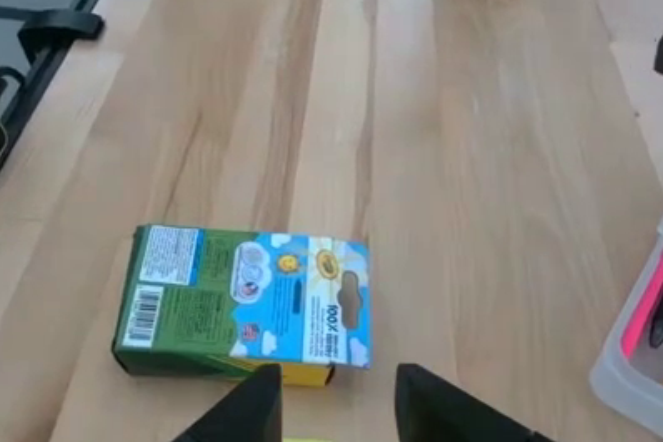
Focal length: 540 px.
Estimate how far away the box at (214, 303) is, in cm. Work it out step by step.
Physical size: about 11.6 cm
Opposite edges: (123, 298), (369, 313)
Size in pixels = sqrt((369 - 123)^2 + (313 - 298)^2) = 246 px
Depth = focal length * physical size / size in pixels = 540 * 11.6 / 246 = 25.5 cm
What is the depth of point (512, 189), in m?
0.338
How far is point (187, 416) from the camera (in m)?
0.253
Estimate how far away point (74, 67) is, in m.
0.393
